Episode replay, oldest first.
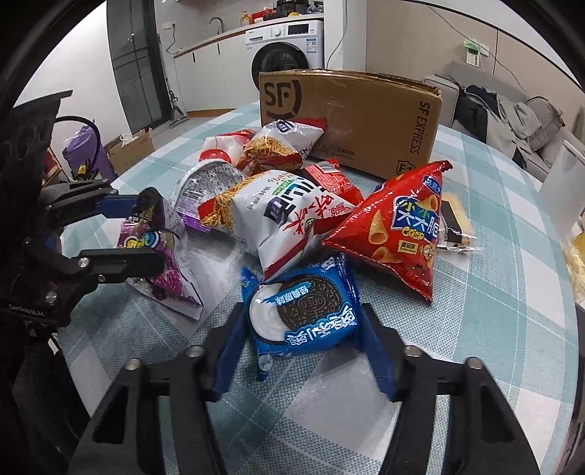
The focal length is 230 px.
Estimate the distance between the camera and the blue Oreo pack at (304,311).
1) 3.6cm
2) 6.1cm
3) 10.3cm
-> 3)
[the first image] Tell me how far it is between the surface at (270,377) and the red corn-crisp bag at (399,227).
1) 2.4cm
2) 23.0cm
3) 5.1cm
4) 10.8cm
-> 4)
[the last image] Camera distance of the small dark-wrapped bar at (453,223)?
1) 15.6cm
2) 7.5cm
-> 1)
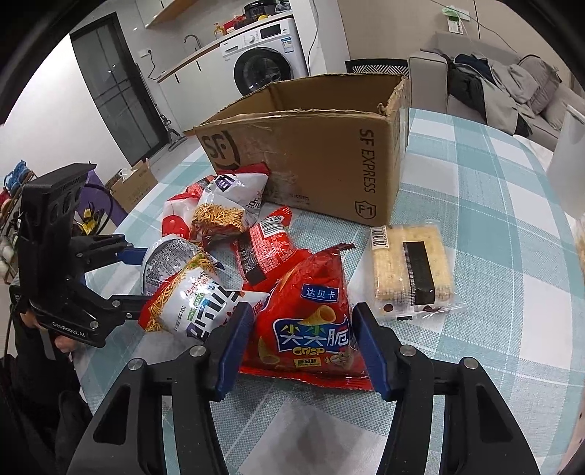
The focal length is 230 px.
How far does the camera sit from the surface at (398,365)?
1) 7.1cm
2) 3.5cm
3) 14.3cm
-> 1)
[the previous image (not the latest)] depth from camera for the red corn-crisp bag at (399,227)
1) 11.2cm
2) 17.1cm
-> 1)
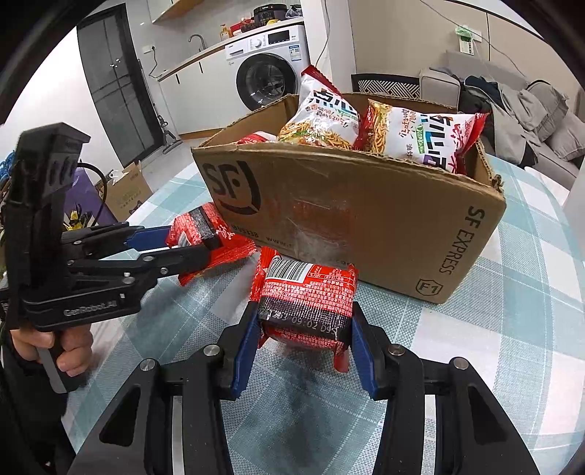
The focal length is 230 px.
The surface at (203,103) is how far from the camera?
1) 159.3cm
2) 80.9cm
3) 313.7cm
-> 1)
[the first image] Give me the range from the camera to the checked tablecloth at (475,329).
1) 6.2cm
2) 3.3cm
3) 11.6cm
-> 3)
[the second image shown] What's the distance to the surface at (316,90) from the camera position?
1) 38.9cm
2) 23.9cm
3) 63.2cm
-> 2)
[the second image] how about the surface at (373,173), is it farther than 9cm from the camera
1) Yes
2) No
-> 1)
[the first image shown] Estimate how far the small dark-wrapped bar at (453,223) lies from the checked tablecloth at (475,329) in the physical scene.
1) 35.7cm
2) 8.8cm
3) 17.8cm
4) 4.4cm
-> 2)
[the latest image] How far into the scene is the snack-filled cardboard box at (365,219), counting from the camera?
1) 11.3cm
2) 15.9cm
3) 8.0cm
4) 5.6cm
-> 1)
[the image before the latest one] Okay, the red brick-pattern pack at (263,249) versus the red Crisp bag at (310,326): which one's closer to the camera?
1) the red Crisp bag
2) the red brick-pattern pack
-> 1)
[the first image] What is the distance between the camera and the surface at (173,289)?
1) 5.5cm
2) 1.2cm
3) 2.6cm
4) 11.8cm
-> 4)
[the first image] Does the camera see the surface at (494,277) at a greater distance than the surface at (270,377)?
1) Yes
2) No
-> 1)
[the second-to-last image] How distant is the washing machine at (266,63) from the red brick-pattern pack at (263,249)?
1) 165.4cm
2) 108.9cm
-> 1)
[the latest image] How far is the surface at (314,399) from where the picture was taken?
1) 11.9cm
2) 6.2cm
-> 1)
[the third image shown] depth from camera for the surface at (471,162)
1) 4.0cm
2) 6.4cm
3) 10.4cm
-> 3)
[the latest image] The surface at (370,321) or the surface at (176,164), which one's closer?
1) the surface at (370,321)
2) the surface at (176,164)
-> 1)
